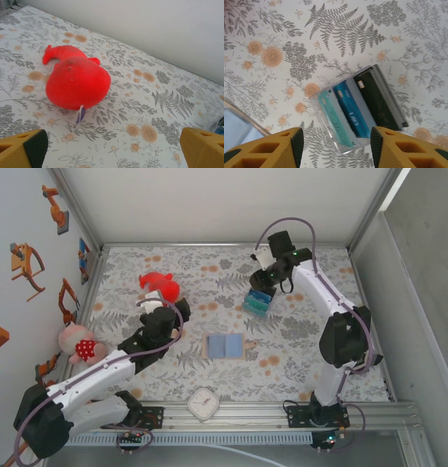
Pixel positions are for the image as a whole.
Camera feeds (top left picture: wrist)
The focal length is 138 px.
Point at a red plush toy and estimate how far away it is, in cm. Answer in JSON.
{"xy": [75, 82], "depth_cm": 23.4}
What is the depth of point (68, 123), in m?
0.28
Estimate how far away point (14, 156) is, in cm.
6.5
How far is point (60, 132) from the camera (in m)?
0.27
